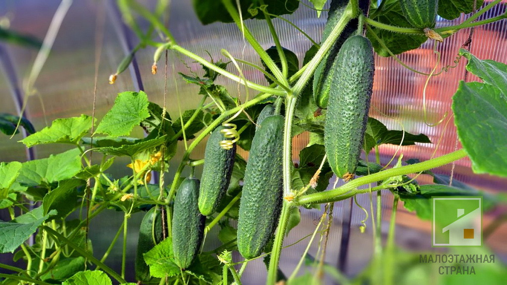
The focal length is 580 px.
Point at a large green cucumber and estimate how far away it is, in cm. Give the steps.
Position in the image: (261, 188)
Edges: (250, 259), (274, 116)
Size in pixels = sqrt((274 - 250)**2 + (259 - 116)**2) = 145 px
True size ~ 12.3 cm
Distance from the camera = focal length * true size / size in pixels = 580 * 12.3 / 145 = 49.2 cm
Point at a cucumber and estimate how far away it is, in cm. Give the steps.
Position in the image: (349, 105)
Edges: (340, 177), (358, 35)
Size in pixels = sqrt((358 - 340)**2 + (177 - 35)**2) = 143 px
True size ~ 11.4 cm
Distance from the camera = focal length * true size / size in pixels = 580 * 11.4 / 143 = 46.2 cm
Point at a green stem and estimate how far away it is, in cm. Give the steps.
Position in the image: (379, 178)
Edges: (295, 202), (465, 152)
Size in pixels = sqrt((465 - 295)**2 + (202 - 152)**2) = 177 px
True size ~ 14.9 cm
Distance from the camera = focal length * true size / size in pixels = 580 * 14.9 / 177 = 48.8 cm
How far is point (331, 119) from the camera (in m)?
0.466
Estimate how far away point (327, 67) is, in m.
0.511
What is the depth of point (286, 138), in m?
0.493
